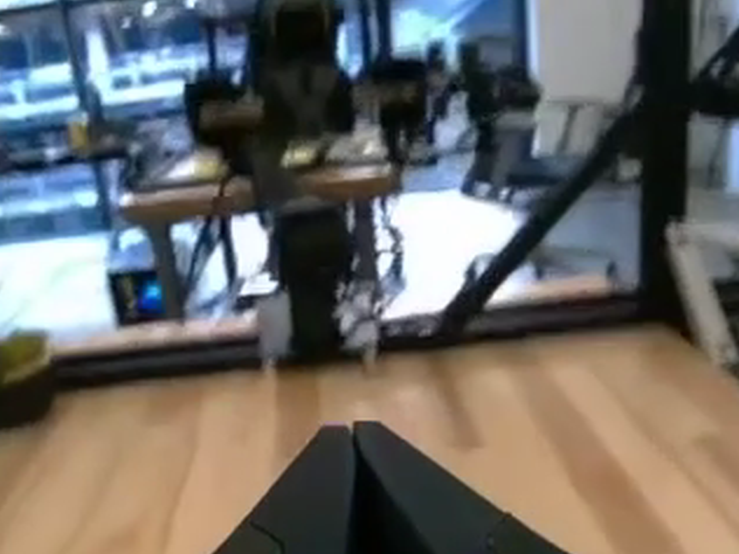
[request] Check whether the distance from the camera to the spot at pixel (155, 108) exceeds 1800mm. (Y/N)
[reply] Y
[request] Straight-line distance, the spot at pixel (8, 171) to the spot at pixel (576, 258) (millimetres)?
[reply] about 2839mm
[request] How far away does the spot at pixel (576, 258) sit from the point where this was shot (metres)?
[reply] about 3.413m
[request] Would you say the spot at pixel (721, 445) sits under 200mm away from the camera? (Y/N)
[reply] N
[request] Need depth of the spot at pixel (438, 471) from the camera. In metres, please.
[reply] about 0.086m
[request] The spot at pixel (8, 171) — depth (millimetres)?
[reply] about 3804mm
